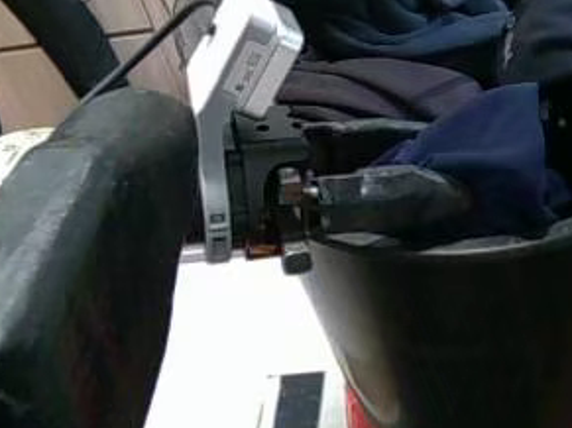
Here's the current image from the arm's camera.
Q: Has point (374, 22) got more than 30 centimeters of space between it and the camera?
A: yep
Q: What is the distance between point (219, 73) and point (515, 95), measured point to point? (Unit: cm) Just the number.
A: 13.5
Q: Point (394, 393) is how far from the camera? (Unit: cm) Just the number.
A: 46.2
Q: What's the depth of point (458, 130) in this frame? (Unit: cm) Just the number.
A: 34.5
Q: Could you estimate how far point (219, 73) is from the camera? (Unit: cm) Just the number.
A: 29.8
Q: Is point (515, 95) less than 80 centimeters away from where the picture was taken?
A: yep
